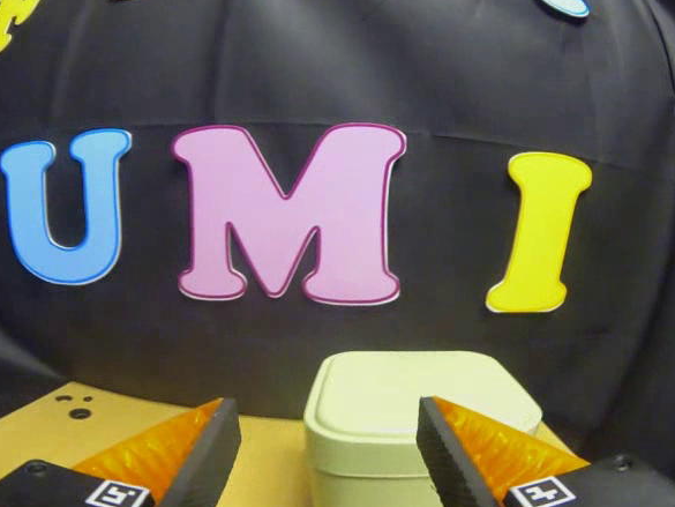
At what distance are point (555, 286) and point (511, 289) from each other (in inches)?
3.48

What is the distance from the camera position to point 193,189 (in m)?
0.531

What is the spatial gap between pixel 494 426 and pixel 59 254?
719 millimetres

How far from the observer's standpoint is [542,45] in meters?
0.461

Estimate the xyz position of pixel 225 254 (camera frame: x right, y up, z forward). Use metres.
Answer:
(-0.173, -0.002, 0.559)

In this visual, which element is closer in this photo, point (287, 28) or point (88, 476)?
point (88, 476)

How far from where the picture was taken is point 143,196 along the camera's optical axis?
535 mm

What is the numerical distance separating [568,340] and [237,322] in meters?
0.605

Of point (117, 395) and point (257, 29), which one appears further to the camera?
point (117, 395)

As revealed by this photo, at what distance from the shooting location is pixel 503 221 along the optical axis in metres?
0.534

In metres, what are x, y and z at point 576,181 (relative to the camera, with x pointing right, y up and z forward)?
(0.390, 0.130, 0.507)

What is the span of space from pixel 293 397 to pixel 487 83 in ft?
2.286

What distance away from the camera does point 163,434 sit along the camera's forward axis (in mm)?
102

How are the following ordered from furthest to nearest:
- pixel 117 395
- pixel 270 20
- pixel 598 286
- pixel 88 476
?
pixel 117 395, pixel 598 286, pixel 270 20, pixel 88 476

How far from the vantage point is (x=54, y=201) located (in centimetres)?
52.2

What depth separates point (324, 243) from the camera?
0.550m

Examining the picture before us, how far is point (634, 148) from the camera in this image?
491 mm

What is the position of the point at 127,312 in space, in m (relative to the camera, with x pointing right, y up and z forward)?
(-0.385, -0.125, 0.601)

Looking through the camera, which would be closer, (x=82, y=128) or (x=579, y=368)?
(x=82, y=128)

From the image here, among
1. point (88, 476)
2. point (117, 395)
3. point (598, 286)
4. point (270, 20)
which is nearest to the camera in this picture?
point (88, 476)

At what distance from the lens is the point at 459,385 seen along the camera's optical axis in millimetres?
325

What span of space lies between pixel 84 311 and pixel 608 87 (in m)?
1.095

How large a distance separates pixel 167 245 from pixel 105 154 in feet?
0.681
